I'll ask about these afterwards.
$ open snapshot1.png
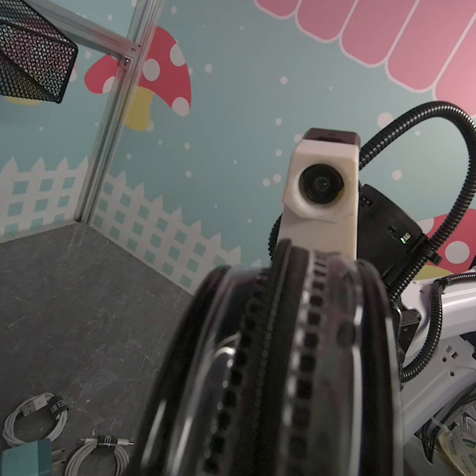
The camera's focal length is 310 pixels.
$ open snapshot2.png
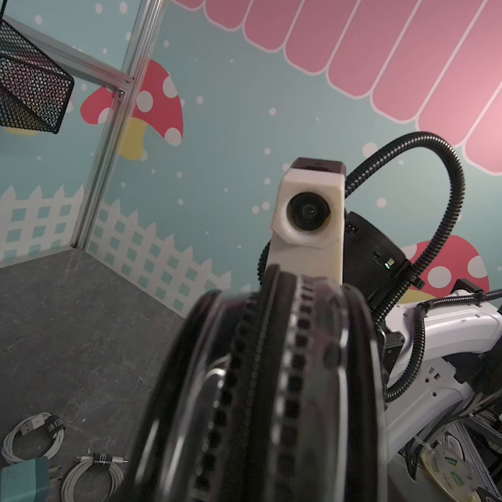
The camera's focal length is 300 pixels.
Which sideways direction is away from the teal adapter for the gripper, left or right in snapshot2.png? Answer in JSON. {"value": "right"}
